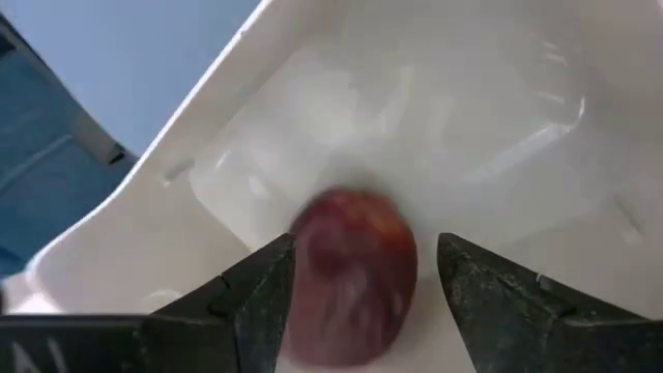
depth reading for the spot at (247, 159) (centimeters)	16.2
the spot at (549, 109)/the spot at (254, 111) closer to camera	spot at (549, 109)
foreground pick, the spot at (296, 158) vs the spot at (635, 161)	spot at (635, 161)
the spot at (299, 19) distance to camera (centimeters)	12.1
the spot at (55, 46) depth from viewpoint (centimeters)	15.9
